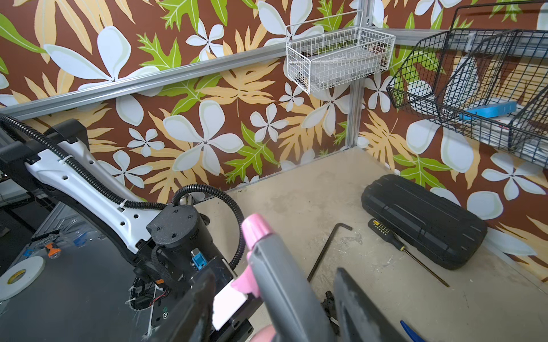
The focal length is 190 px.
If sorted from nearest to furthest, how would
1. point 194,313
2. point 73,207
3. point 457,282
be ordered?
point 194,313
point 73,207
point 457,282

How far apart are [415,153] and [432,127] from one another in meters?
0.096

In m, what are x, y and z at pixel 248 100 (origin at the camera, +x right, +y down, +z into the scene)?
(-0.081, -0.219, 0.642)

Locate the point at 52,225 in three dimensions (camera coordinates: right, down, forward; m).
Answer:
(-0.849, 0.198, 0.740)

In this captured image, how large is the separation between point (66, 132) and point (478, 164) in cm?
82.3

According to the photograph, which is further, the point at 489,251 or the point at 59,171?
the point at 489,251

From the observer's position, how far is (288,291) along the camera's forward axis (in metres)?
0.087

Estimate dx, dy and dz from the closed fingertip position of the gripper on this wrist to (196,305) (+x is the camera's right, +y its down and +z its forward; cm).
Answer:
(-3.0, -0.1, -2.0)

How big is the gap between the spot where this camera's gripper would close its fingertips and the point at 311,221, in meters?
0.512

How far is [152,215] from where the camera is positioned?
314 millimetres

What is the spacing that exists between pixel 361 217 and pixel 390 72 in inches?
17.10

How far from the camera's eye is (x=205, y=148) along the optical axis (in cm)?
68.1

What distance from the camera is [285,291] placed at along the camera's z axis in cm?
8.7

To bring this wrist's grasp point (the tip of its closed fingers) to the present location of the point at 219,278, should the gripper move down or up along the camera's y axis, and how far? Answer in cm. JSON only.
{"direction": "down", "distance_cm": 3.9}

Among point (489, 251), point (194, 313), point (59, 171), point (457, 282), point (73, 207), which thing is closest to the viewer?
point (194, 313)

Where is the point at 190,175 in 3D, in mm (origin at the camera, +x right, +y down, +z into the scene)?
(-306, 15, 716)

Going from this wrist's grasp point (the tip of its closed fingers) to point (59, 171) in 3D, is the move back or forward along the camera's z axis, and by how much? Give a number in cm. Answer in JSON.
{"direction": "forward", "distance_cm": 18.2}

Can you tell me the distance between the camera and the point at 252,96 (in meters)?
0.641

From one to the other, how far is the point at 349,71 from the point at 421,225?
0.405 metres

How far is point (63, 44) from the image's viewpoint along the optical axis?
1.418 ft

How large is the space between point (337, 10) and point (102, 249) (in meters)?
1.023

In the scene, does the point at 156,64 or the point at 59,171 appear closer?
the point at 59,171

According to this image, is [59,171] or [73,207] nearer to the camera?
[59,171]

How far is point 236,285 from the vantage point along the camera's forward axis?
0.169 meters

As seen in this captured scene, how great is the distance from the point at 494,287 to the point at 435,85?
43.6cm

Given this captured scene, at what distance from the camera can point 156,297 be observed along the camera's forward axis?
477mm

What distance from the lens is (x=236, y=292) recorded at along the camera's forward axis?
0.551 feet
